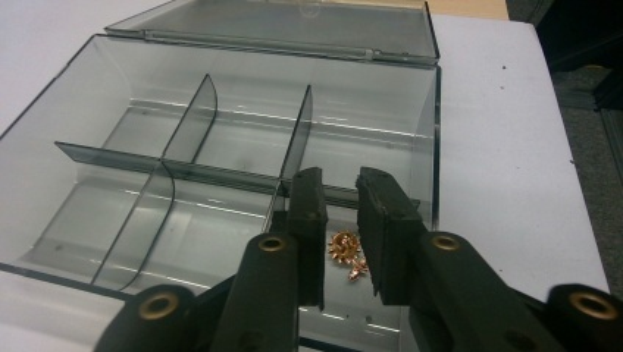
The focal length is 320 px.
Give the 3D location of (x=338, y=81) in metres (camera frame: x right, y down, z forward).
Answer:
(0.015, -0.051, 0.172)

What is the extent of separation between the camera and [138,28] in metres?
0.19

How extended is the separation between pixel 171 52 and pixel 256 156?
74 mm

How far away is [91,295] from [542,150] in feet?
0.79

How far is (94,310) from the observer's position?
0.14 metres

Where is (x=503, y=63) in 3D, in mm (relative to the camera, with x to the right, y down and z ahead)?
(130, -76, 214)

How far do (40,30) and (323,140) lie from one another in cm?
27.6

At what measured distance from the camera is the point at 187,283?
0.14m

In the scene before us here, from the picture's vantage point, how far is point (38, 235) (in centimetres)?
16.1

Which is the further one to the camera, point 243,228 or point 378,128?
point 378,128

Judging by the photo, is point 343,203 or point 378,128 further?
point 378,128

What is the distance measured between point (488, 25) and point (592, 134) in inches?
36.61

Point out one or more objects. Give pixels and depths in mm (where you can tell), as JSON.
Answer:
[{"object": "small copper-coloured ornament", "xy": [346, 254], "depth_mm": 143}, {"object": "clear grey compartment box", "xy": [94, 81]}]

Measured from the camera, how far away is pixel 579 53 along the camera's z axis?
94.8 cm

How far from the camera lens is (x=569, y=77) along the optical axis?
3.334ft

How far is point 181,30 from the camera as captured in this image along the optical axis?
191 millimetres

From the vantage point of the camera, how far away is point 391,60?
0.15 meters

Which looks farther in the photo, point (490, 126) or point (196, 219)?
point (490, 126)
